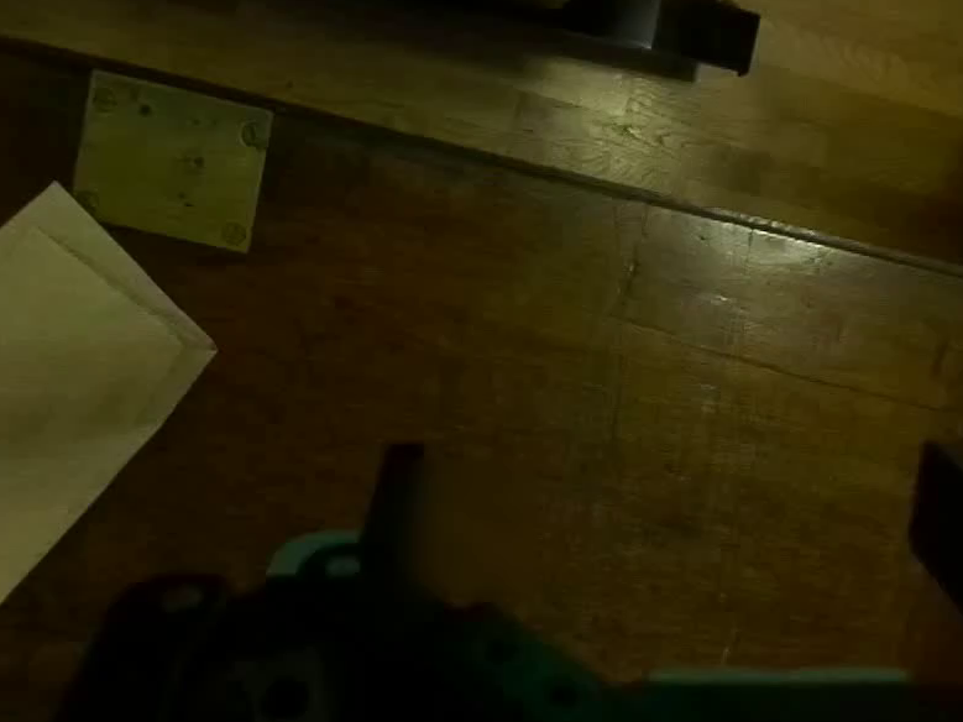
What is the distance between the camera and the metal plate? Give it in cm. Return JSON. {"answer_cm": 41.8}
The metal plate width? Give it in cm. Return JSON. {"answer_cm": 8.1}
